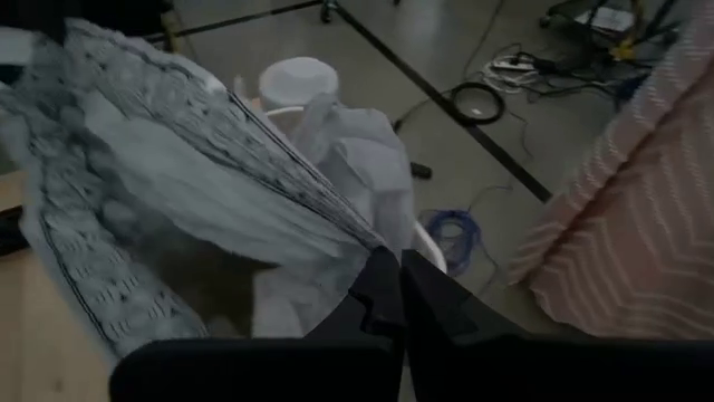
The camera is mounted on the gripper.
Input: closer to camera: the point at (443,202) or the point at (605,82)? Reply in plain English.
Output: Should be the point at (443,202).
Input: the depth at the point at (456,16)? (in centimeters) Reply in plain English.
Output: The camera is 241 centimeters from the point at (456,16).
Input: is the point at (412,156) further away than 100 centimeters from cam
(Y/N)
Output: Y
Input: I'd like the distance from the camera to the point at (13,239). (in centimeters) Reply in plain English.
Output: It's 54 centimeters away.
